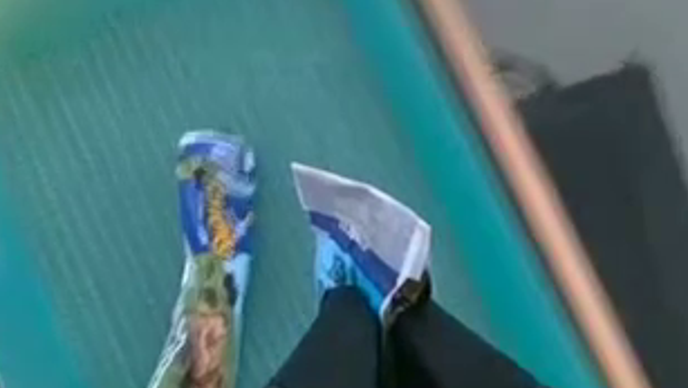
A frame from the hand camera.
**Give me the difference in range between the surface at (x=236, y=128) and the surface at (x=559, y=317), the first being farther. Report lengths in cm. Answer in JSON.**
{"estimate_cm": 5.6}

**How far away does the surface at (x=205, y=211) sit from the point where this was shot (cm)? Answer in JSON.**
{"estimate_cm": 28.7}

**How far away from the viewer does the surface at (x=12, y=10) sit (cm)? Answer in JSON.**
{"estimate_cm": 27.2}

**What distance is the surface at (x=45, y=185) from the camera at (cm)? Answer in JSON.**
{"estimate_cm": 30.5}

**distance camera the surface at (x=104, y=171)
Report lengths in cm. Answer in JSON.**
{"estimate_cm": 30.8}

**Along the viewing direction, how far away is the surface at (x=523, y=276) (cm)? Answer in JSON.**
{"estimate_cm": 26.8}

